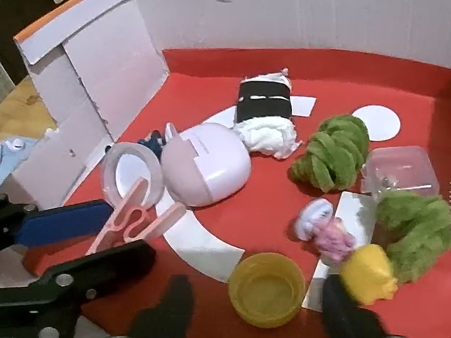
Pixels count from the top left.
The move from the yellow cap at [266, 289] to the small pink toy at [332, 237] in camera left/right, up/down and forward/back is 27 millimetres to the right, 21 millimetres up and 0 millimetres forward.
If the clip were picked up and set down at the small pink toy at [332, 237], it would have traveled across the image to the right.
To reach the yellow toy at [370, 277], the clip would have to move horizontally in the image, toward the right.
The way the yellow cap at [266, 289] must go, vertically in the frame, to land at the clip is up.
